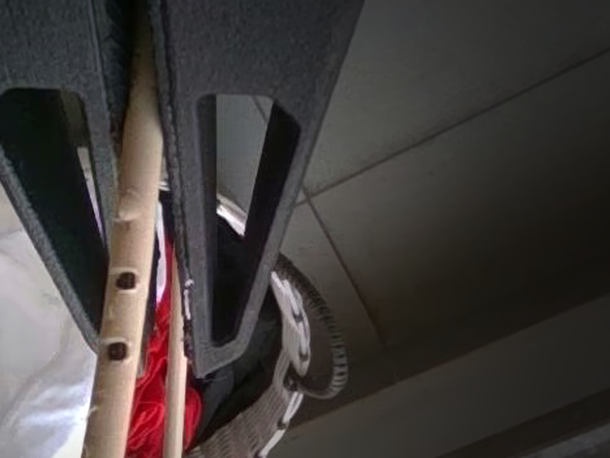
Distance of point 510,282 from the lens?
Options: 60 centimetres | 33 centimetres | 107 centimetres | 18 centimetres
107 centimetres
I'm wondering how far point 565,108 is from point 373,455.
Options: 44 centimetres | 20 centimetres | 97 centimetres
44 centimetres
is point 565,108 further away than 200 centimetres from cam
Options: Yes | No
No
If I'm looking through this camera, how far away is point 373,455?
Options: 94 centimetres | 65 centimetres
94 centimetres
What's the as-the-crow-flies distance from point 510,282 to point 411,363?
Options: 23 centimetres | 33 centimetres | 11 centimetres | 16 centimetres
16 centimetres
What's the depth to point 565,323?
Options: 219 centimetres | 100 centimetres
100 centimetres
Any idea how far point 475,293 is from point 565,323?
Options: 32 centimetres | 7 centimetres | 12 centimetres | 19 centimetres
12 centimetres
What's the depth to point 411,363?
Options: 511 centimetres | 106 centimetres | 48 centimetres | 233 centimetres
106 centimetres
